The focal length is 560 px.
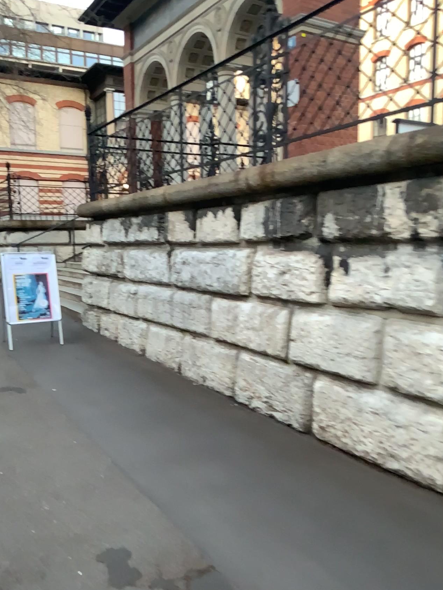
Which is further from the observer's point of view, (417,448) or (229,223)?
(229,223)

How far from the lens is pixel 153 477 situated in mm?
3283

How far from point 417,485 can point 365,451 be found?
14.5 inches

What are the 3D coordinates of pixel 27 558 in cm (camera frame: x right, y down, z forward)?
(-87, 118, 247)

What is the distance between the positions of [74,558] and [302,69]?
3.54 metres

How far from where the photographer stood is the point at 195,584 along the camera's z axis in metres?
2.30

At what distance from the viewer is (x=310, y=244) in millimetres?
3920

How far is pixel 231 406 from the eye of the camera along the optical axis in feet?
15.2

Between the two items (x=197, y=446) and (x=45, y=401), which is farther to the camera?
(x=45, y=401)

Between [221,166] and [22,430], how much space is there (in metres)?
2.72

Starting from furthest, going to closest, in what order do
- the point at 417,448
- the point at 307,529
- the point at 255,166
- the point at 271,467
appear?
the point at 255,166 → the point at 271,467 → the point at 417,448 → the point at 307,529

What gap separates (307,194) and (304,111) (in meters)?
0.70

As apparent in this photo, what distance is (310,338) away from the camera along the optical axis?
12.7 ft

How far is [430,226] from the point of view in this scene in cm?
305

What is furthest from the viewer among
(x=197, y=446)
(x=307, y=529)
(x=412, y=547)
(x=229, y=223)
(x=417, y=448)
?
(x=229, y=223)

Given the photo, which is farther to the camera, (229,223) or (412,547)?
(229,223)

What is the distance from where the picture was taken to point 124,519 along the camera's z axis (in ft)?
9.22

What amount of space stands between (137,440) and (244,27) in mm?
3467

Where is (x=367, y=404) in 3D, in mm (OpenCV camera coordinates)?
(903, 674, 3415)

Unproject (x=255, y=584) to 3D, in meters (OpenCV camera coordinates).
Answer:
(0.14, 1.20, 2.28)

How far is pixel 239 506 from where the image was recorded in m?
2.94

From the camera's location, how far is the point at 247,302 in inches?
180

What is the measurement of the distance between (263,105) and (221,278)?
1474 mm
